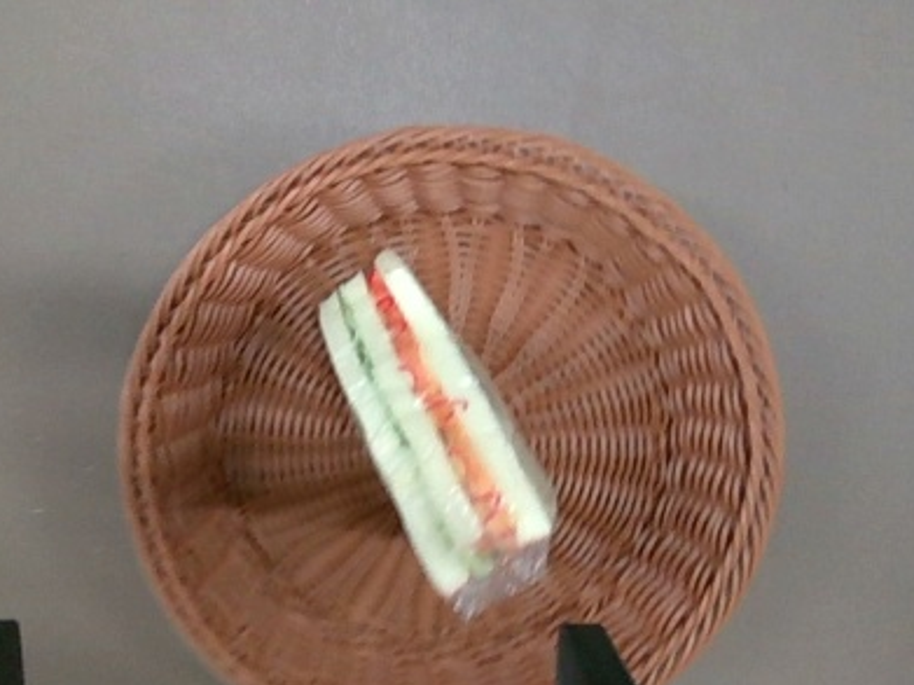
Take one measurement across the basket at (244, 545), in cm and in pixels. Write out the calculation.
True size ≈ 29.1 cm
Edges: (158, 587), (747, 293)
Apparent size = √((747 − 158)² + (587 − 293)²) = 658 px
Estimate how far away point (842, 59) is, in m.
0.422
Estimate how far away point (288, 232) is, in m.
0.399
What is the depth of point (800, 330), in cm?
44.5
